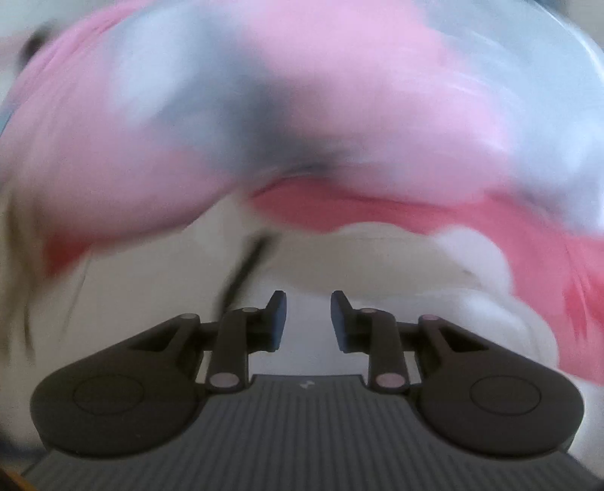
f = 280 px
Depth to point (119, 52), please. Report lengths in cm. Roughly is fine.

About 17cm.

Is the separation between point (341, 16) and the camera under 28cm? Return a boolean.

True

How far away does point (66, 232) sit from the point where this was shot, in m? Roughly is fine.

About 0.21m.

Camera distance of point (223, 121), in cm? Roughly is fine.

About 22cm.

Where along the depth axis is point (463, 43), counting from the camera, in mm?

About 146mm.

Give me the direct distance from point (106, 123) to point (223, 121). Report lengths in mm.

About 111mm.

